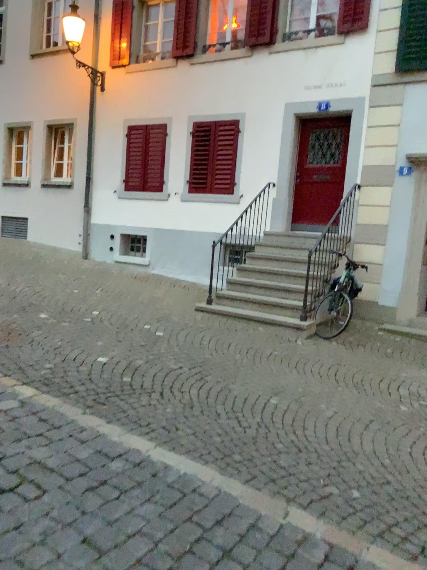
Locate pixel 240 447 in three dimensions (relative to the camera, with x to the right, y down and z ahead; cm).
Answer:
(18, 112, 312)

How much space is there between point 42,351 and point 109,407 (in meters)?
1.30

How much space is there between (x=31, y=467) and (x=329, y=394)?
9.18 ft

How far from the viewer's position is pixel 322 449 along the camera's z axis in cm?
326

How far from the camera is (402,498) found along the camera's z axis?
2.78m

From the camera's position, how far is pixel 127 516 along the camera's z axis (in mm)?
2184

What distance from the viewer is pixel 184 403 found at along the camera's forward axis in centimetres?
372

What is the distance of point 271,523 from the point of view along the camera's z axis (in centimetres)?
234

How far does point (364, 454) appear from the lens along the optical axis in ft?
10.7

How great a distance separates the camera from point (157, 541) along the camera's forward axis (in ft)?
6.70

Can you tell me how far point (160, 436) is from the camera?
3092 mm

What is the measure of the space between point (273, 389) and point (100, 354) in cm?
169

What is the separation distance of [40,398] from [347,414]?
8.02 ft

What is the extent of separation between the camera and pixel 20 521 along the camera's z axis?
2021 millimetres

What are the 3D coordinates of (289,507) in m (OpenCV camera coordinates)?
(0.41, 1.22, 2.52)

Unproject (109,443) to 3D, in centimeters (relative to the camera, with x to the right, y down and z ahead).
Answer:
(-63, 100, 288)
